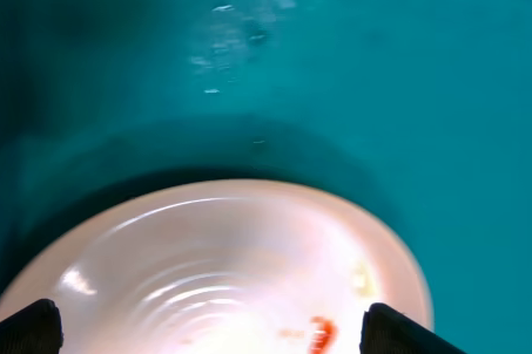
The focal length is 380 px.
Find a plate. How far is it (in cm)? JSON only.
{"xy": [193, 279], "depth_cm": 15.7}
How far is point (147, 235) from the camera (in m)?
0.144
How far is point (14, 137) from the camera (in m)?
0.129
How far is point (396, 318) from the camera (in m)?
0.082
